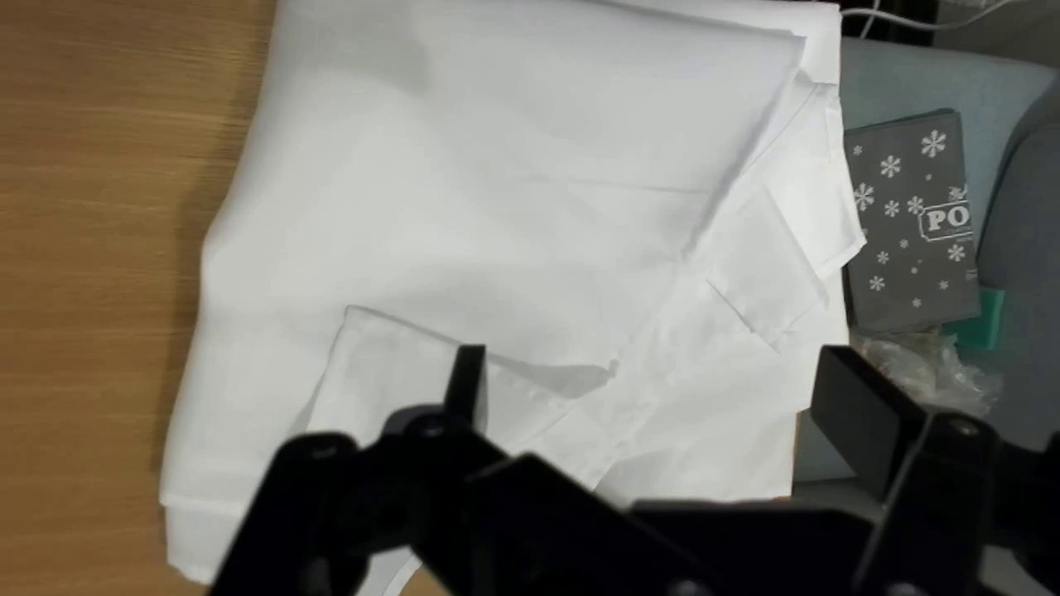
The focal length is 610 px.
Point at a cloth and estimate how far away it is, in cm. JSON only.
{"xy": [464, 208], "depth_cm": 36.4}
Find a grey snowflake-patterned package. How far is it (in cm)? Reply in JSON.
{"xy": [911, 232], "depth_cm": 81.6}
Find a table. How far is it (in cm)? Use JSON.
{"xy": [92, 290], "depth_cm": 35.8}
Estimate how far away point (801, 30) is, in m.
0.403
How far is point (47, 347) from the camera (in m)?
0.359
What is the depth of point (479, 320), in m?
0.384
